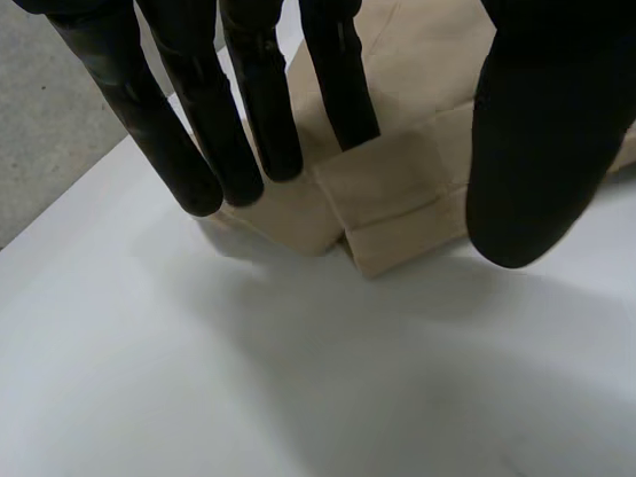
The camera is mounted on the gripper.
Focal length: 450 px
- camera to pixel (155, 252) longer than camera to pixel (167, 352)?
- Yes
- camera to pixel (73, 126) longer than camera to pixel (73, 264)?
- Yes
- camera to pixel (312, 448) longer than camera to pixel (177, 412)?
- No
